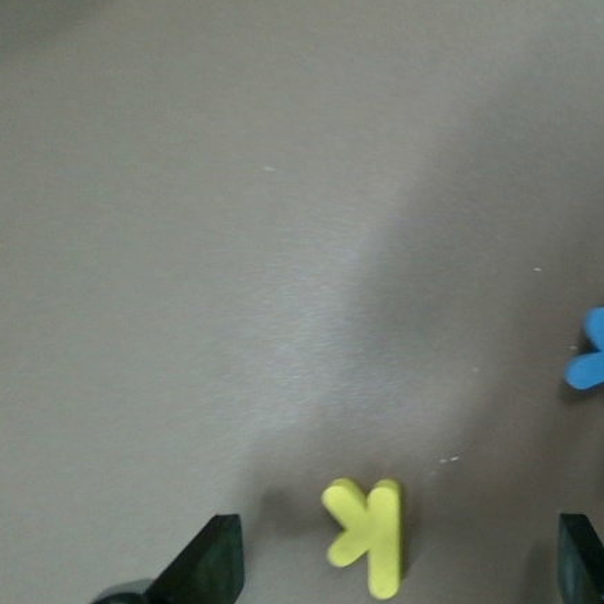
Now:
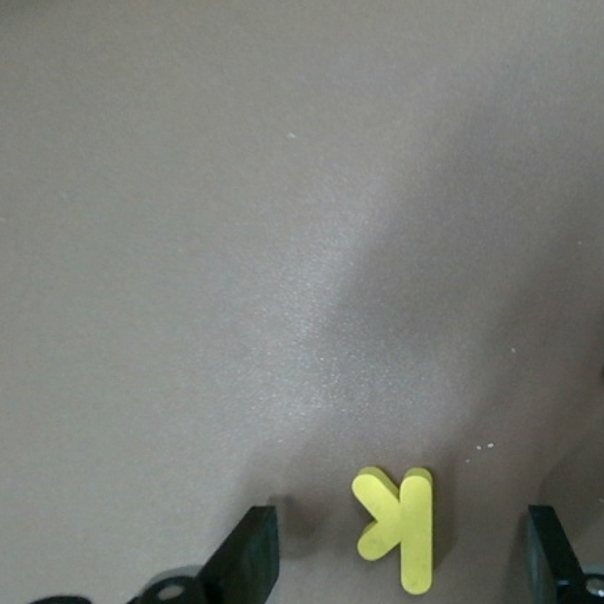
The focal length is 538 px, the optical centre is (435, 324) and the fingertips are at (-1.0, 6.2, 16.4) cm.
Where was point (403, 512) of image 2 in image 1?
[371, 521]
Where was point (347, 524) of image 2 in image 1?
[319, 533]
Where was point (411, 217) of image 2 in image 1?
[380, 245]
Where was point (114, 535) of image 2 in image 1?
[101, 543]
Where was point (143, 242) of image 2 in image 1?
[129, 267]
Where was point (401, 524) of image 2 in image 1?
[369, 533]
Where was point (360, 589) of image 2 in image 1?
[331, 594]
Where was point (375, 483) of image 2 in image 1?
[345, 493]
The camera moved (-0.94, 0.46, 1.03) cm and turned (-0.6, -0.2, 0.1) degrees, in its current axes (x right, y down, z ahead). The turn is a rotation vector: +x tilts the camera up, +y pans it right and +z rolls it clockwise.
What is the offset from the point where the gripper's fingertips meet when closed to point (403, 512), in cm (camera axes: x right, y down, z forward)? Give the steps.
Same point in image 1: (371, 521)
Lens distortion: small
Without the rotation = (371, 521) rotated by (0.6, 0.2, -0.1) degrees = (373, 515)
Disparity in x = 373 - 403 = -30 px
Pixels from centre = 373 - 435 = -62 px
Depth = (focal length × move right - pixels from centre × move ahead) / disparity = (538 × (-0.94) - (-62) × 1.03) / (-30) = (-505.72 - (-63.86)) / (-30) = -441.86 / (-30) = 14.7 cm
Right of the camera = (x - centre x) × depth / focal length = (403 - 435) × 14.7 / 538 = -0.9 cm
Down from the camera = (y - centre y) × depth / focal length = (512 - 324) × 14.7 / 538 = 5.1 cm
From the fingertips = (right, down, depth) - fingertips = (-0.9, 5.1, 14.7) - (-1.0, 6.2, 16.4) = (0.1, -1.1, -1.7) cm
Between the fingers? maybe
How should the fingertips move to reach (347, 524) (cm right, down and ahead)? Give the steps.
Same point in image 1: (319, 533)
Lens distortion: small
Without the rotation = (319, 533) rotated by (0.6, 0.2, -0.1) degrees = (322, 527)
Disparity in x = 322 - 347 = -25 px
Pixels from centre = 322 - 435 = -113 px
Depth = (focal length × move right - pixels from centre × move ahead) / disparity = (538 × (-0.94) - (-113) × 1.03) / (-25) = (-505.72 - (-116.39)) / (-25) = -389.33 / (-25) = 15.6 cm
Right of the camera = (x - centre x) × depth / focal length = (347 - 435) × 15.6 / 538 = -2.6 cm
Down from the camera = (y - centre y) × depth / focal length = (524 - 324) × 15.6 / 538 = 5.8 cm
From the fingertips = (right, down, depth) - fingertips = (-2.6, 5.8, 15.6) - (-1.0, 6.2, 16.4) = (-1.6, -0.4, -0.8) cm
Between the fingers? yes
